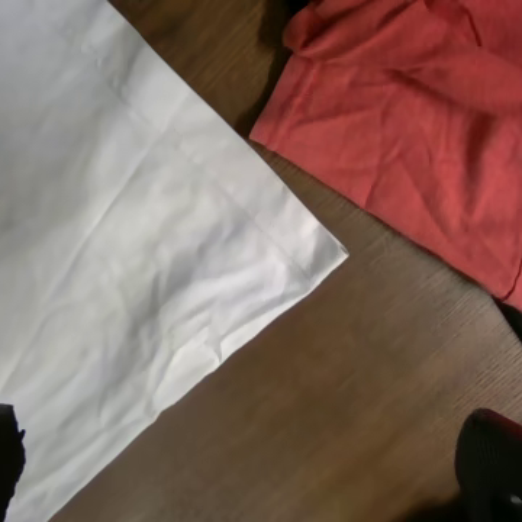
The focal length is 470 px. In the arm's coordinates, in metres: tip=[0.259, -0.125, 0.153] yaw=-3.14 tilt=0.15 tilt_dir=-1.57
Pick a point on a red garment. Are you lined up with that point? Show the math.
Red garment: at (496, 116)
Going straight down, the gripper lands at: (240, 242)
Error right in the image ≈ 0.114 m
Error up in the image ≈ 0.065 m
Image right, in the arm's axes = (cos(yaw), sin(yaw)) = (cos(-3.14), sin(-3.14)) = (-1.000, -0.002)
Image up, in the arm's axes = (-sin(yaw), cos(yaw)) = (0.002, -1.000)
Move = error right · image right + error up · image up = 0.114 · (-1.000, -0.002) + 0.065 · (0.002, -1.000) = (-0.114, -0.065) m
New position = tip + move = (0.259, -0.125) + (-0.114, -0.065) = (0.145, -0.190) m
Distance to move = √((-0.114)² + (-0.065)²) = 0.131 m
Lined up (within 0.02 m)? 0.131 ≥ 0.02, so no
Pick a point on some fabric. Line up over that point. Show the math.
Fabric: at (48, 239)
Going straight down, the gripper lands at: (240, 242)
Error right in the image ≈ -0.102 m
Error up in the image ≈ 0.001 m
Image right, in the arm's axes = (cos(yaw), sin(yaw)) = (cos(-3.14), sin(-3.14)) = (-1.000, -0.002)
Image up, in the arm's axes = (-sin(yaw), cos(yaw)) = (0.002, -1.000)
Move = error right · image right + error up · image up = -0.102 · (-1.000, -0.002) + 0.001 · (0.002, -1.000) = (0.102, -0.001) m
New position = tip + move = (0.259, -0.125) + (0.102, -0.001) = (0.361, -0.126) m
Distance to move = √(0.102² + (-0.001)²) = 0.102 m
Already lined up (within 0.02 m)? 0.102 ≥ 0.02, so no
